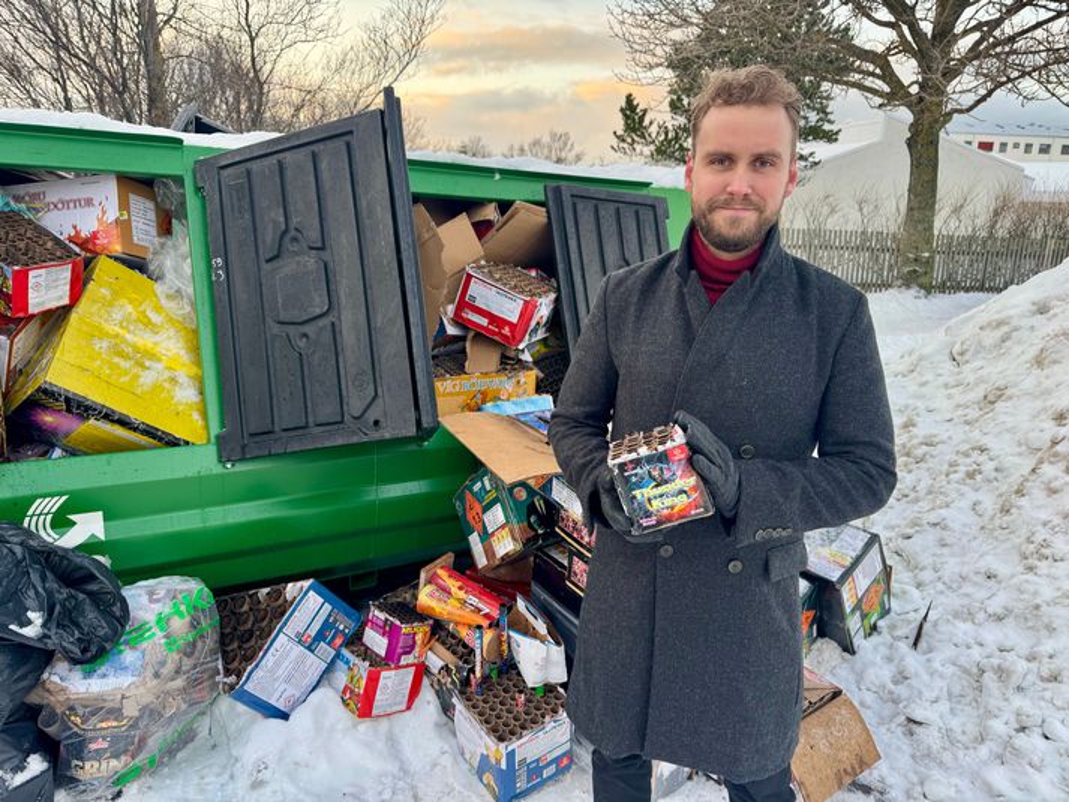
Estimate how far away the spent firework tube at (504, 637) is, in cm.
241.8
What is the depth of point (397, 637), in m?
2.44
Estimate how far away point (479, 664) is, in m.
2.36
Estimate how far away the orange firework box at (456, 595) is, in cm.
246.3
